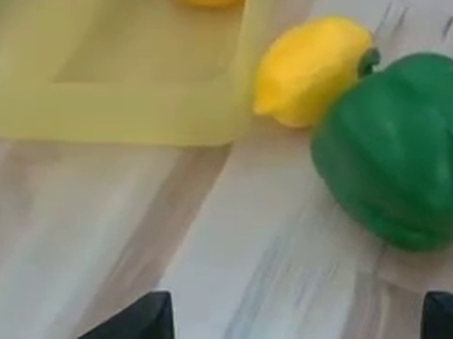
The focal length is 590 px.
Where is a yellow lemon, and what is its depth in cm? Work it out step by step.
Location: (316, 62)
Edge pixels: (264, 114), (354, 24)
Span in the image = √((354 − 264)² + (114 − 24)²) = 127 px
Physical span ≈ 6.4 cm
Distance = focal length × physical span / span in the image = 590 × 6.4 / 127 = 29.7 cm
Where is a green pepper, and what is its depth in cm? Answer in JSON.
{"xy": [416, 154], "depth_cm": 23.4}
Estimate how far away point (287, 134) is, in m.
0.33
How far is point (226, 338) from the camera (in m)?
0.29
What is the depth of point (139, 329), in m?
0.09
